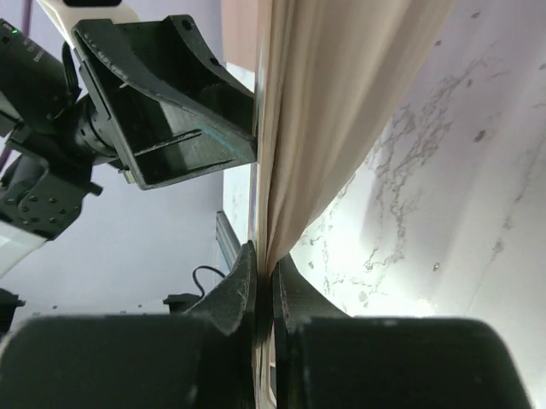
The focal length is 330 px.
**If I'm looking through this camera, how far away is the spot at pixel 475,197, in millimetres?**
It's roughly 170 millimetres from the lens.

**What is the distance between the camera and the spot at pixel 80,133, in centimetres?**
The spot at pixel 80,133 sits about 25.2 centimetres away.

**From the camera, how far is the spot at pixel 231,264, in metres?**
Roughly 0.721 metres from the viewpoint.

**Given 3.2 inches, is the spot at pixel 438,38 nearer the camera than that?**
no

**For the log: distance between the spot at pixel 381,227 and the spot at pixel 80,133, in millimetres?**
Looks like 237 millimetres.

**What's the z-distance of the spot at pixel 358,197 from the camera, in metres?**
0.266 metres from the camera.

